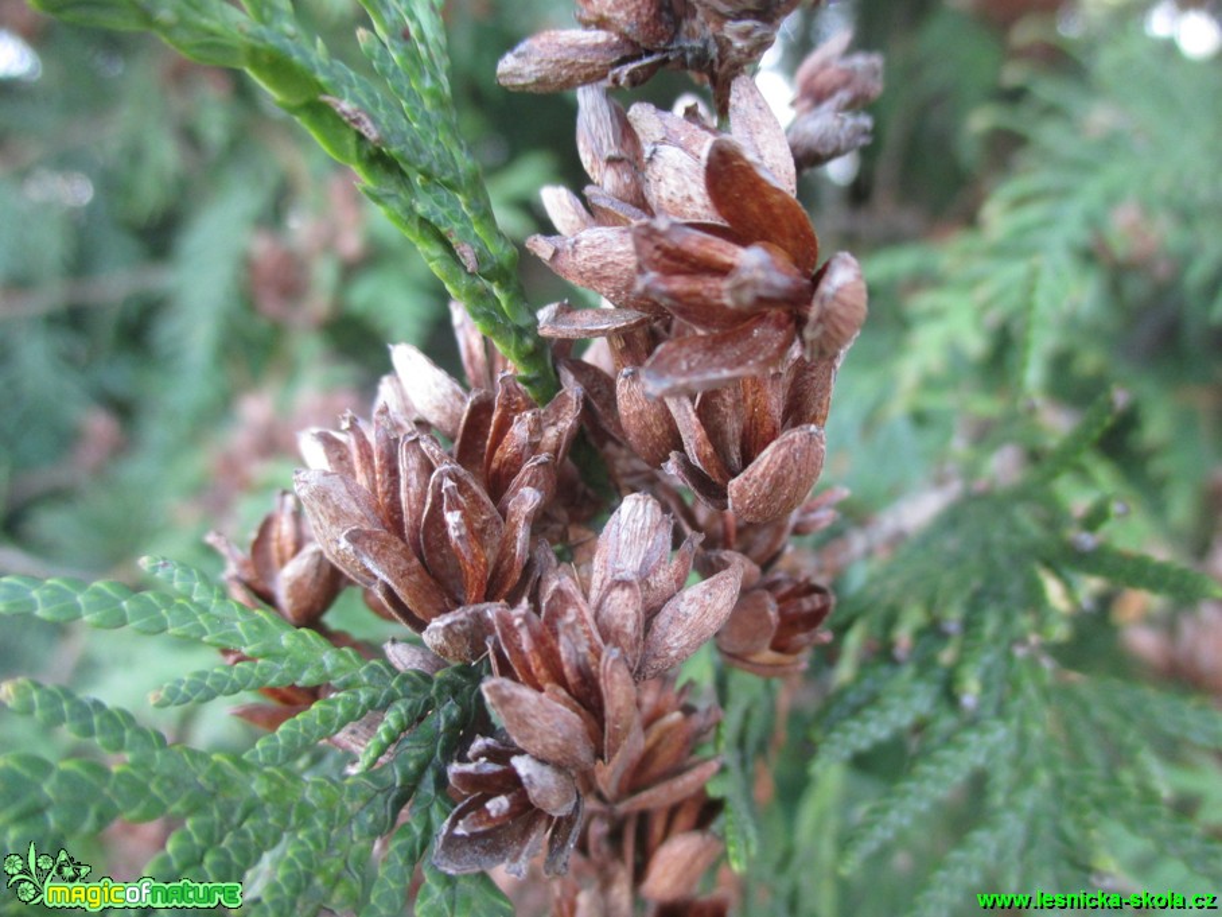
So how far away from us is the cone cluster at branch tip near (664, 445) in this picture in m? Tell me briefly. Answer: 0.056 m or so.
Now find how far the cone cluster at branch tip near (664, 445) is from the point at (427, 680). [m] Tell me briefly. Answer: It's about 0.018 m.
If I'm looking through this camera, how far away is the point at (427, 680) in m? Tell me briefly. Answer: Looks like 0.058 m.
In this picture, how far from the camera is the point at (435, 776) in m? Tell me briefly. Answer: Estimated at 0.057 m.
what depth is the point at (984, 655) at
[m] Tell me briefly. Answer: Depth: 0.081 m.
